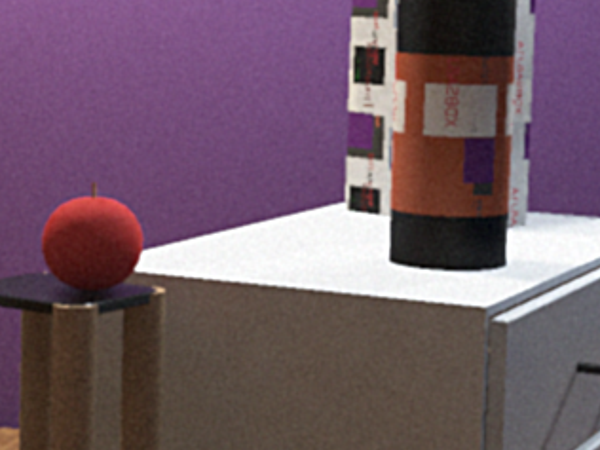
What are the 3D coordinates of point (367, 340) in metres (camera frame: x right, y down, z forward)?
(0.045, 0.076, 1.259)

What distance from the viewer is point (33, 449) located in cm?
131.0

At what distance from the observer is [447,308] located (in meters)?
1.233

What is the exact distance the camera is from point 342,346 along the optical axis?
126.7 centimetres

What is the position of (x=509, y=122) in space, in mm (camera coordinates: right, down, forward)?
(153, -75, 1381)

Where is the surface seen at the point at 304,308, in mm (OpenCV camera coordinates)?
(3, 56, 1276)

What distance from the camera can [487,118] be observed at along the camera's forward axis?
1360 mm

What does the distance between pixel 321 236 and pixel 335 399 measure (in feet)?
0.922

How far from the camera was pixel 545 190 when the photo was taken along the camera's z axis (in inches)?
77.87

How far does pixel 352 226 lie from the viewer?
1.597 metres

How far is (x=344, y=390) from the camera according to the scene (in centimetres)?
127.0

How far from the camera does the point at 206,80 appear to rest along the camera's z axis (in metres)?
1.982

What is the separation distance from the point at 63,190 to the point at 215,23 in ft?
0.780

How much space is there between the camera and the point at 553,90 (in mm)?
1964
